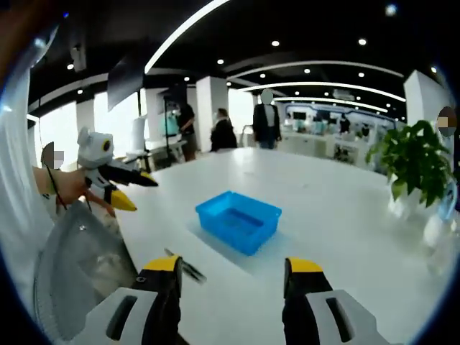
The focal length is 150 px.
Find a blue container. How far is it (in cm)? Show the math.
Pixel: (243, 222)
Endpoints: (195, 208), (271, 234)
Span in the image = √((271 − 195)² + (234 − 208)²) = 80 px
Real span ≈ 18.1 cm
Depth = focal length × real span / span in the image = 150 × 18.1 / 80 = 33.9 cm
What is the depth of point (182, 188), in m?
0.592
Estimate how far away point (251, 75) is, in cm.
375.8
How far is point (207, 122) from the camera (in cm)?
368.3
